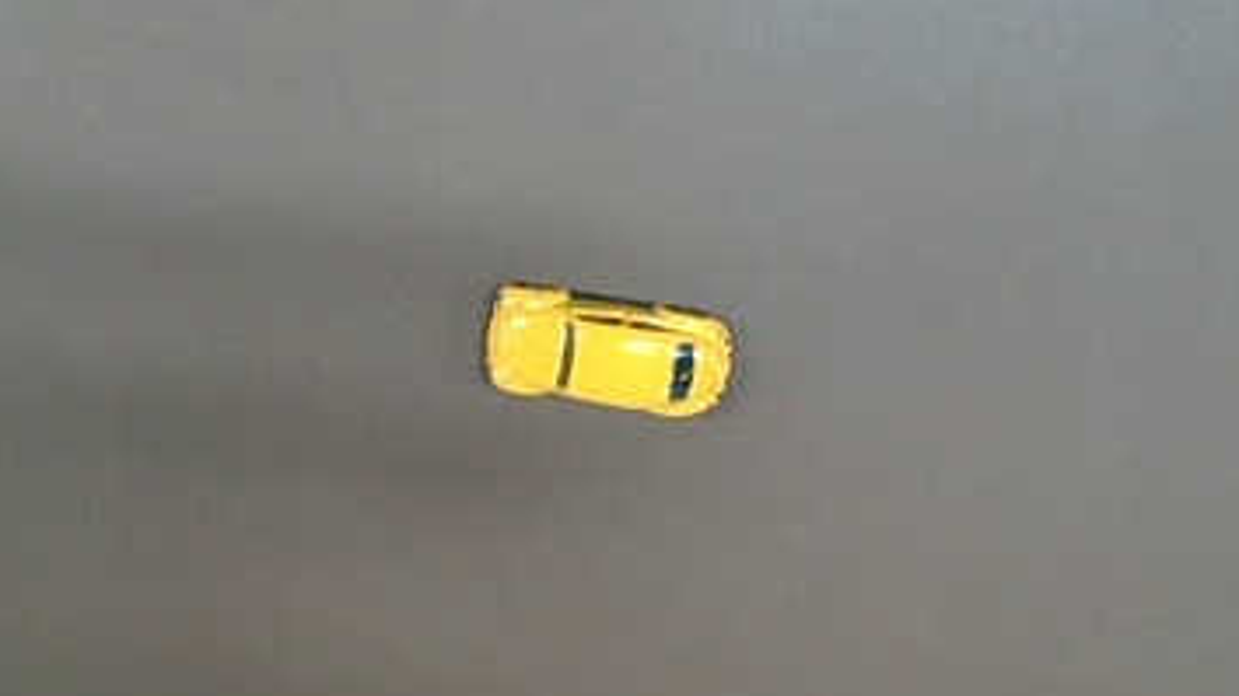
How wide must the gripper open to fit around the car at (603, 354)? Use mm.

about 45 mm

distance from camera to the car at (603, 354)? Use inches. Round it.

about 22 in

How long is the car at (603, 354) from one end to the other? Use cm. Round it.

about 11 cm

